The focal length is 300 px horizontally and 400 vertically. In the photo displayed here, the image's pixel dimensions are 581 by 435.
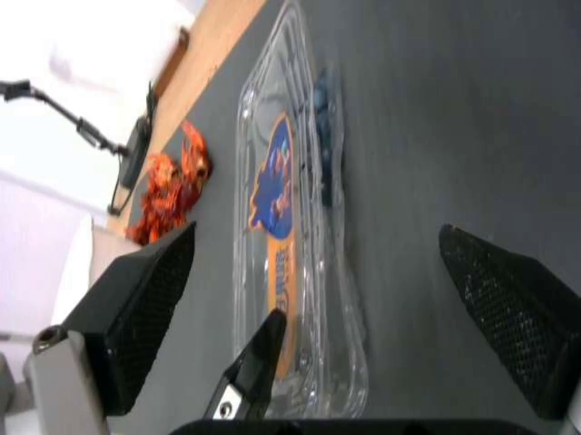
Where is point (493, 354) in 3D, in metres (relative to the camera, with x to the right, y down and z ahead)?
(0.087, 0.044, 0.125)

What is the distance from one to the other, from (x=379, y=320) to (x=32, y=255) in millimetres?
1355

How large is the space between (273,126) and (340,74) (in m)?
0.08

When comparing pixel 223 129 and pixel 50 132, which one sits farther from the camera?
pixel 50 132

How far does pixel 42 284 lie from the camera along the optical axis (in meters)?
1.09

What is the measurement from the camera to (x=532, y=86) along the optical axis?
0.14 metres

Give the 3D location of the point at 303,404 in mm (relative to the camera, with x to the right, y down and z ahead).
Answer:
(8, 89, 187)

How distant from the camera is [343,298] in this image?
18.8 centimetres

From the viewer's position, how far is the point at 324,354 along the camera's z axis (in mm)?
187

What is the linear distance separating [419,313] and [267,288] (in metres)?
0.13

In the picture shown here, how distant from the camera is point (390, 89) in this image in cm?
20.1

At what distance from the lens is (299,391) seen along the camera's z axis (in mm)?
193

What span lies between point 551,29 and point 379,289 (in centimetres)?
12.6

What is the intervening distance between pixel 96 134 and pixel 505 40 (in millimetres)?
822

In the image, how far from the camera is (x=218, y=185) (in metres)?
0.36

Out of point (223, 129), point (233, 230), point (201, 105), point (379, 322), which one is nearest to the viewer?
point (379, 322)

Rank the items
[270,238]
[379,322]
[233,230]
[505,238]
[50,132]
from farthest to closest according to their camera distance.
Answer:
[50,132] > [233,230] > [270,238] > [379,322] > [505,238]

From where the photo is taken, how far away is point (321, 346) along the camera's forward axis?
190 mm

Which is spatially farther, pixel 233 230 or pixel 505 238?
pixel 233 230

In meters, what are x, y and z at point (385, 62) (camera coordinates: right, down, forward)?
(0.068, -0.085, 0.209)

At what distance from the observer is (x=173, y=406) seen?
31.8 cm

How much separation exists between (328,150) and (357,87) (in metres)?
0.04

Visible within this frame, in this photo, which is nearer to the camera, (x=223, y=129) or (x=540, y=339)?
(x=540, y=339)
